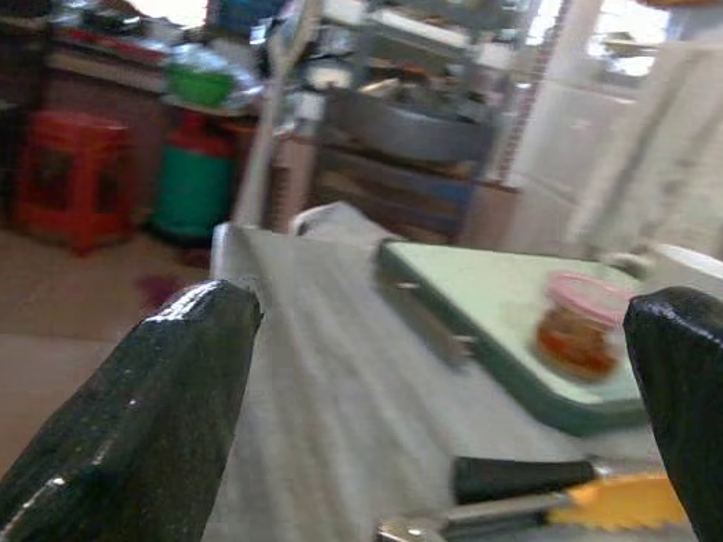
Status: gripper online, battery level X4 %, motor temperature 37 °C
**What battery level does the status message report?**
X4 %

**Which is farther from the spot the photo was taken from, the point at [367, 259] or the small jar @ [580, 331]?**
The point at [367, 259], I'd say.

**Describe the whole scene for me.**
This is a blurry view of a cluttered kitchen-like room, seen over a table with a pale grey covering between two dark gripper fingers. On the table are a pale green board or case lid with a dark green edge, a small lidded container of reddish-brown contents, and some tools, one with a yellow-orange part. Behind it are a red stool, a green cylinder, a chair and shelves full of items.

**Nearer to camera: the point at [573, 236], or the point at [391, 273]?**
It's the point at [391, 273].

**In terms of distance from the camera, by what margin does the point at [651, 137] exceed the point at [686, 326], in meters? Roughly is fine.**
by 0.85 metres

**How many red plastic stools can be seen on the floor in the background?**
One red stool.

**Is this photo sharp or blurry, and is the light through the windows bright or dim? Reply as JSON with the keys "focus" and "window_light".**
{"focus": "blurry", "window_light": "bright"}

